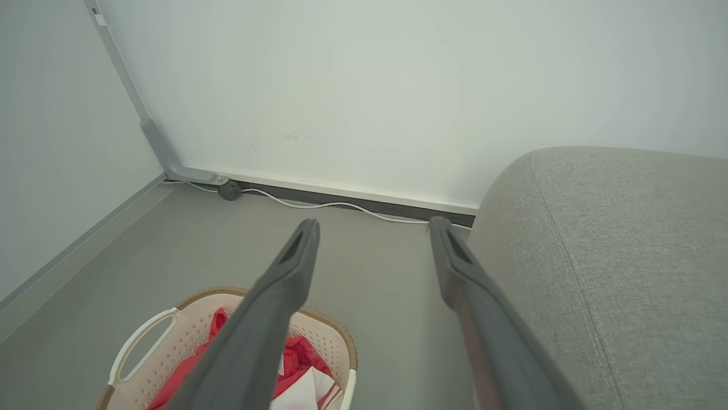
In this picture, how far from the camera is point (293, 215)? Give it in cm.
70.5 cm.

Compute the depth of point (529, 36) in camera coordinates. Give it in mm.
423 mm.

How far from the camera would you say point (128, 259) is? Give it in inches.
23.9 in.

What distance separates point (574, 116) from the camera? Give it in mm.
476 mm.

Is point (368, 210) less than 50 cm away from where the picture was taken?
Nope.

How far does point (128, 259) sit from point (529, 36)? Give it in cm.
88.6 cm.

